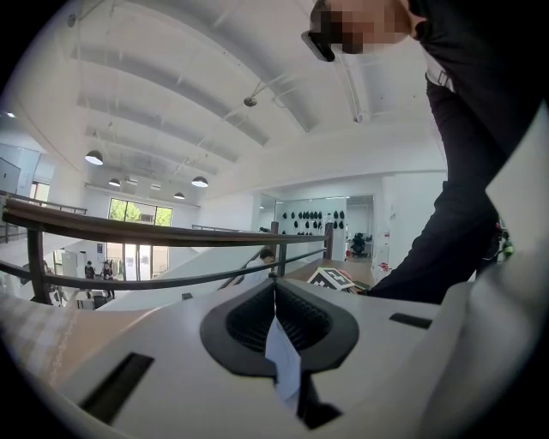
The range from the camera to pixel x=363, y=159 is 2.117m.
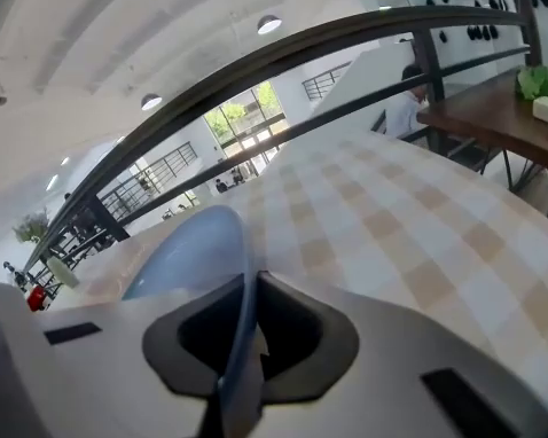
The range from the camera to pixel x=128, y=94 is 3.306m.
